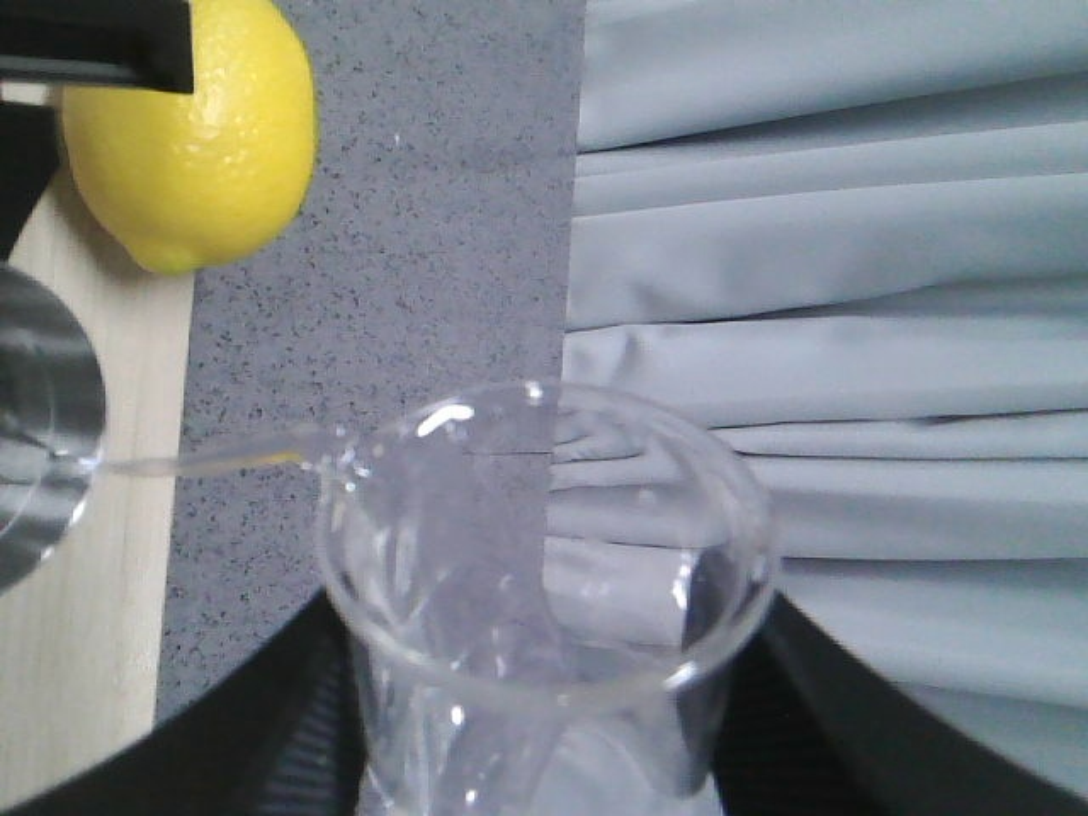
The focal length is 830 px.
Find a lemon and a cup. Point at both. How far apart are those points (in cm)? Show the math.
Lemon: pixel (194, 179), depth ≈ 21.5 cm
Cup: pixel (549, 561), depth ≈ 13.0 cm
Difference in the image plane ≈ 12.2 cm
Depth difference = 21.5 - 13.0 = 8.5 cm
Straight-line distance = sqrt(difference in the image plane^2 + depth difference^2) = sqrt(12.2^2 + 8.5^2) = 14.9 cm
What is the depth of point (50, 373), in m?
0.12
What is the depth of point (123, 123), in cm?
21.0
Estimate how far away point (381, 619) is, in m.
0.10
